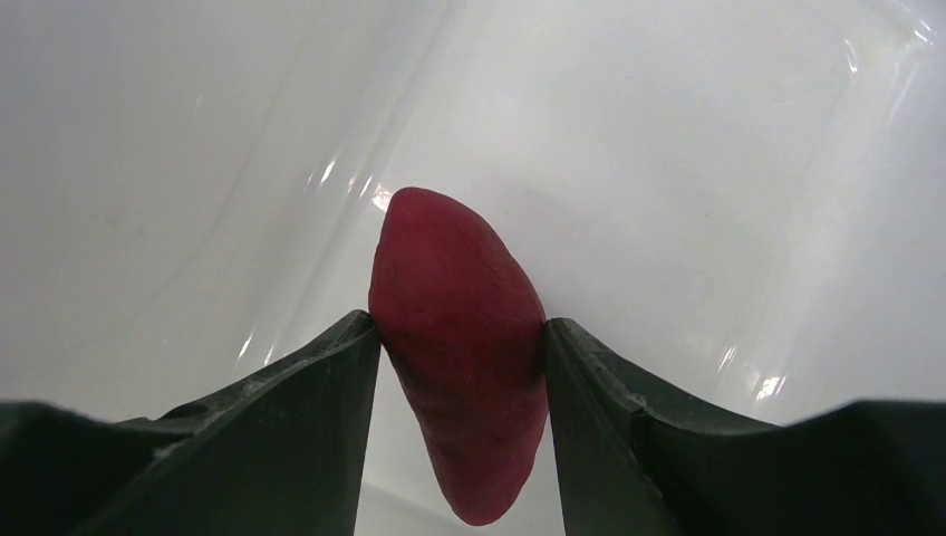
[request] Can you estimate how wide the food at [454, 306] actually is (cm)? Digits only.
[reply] 4.5
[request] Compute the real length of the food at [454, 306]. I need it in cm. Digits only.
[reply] 10.4
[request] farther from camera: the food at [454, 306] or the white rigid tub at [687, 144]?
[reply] white rigid tub
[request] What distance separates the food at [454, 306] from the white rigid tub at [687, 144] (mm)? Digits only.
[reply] 171
